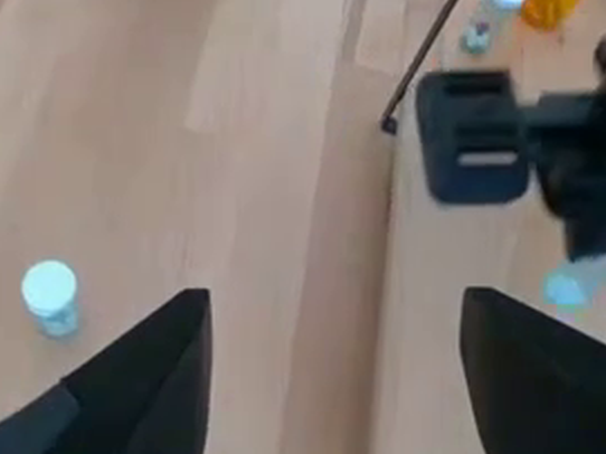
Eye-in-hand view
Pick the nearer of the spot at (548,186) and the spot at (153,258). That would be the spot at (548,186).
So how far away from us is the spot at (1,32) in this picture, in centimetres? I'd say 47.8cm.
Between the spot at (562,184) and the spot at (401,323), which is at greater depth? The farther one is the spot at (401,323).
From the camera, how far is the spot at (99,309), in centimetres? I'd say 41.8cm.
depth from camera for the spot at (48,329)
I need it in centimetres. It's about 39.1cm away.
